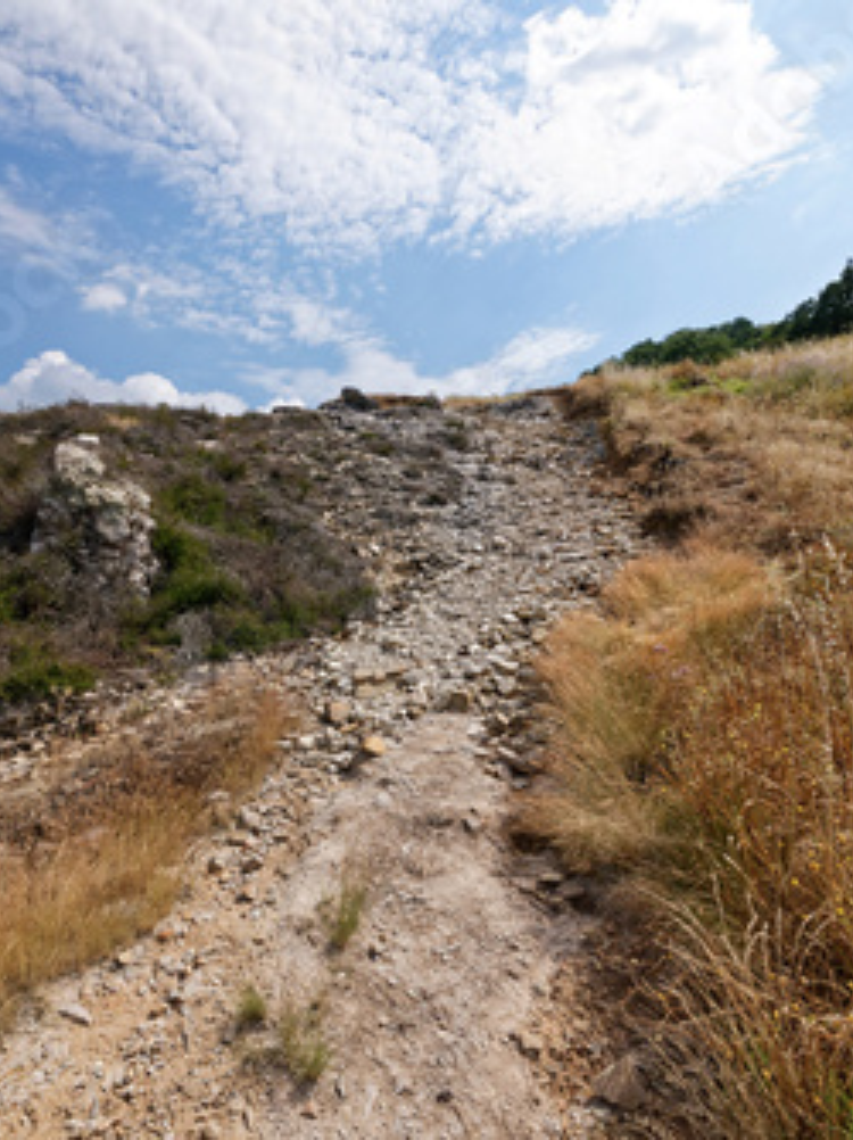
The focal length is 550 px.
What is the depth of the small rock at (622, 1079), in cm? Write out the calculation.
Edges: (628, 1053), (628, 1112)
Physical span ≈ 20.2 cm
Span in the image = 1112 − 1053 = 59 px
Depth = focal length × physical span ÷ span in the image = 550 × 20.2 ÷ 59 = 188.3 cm
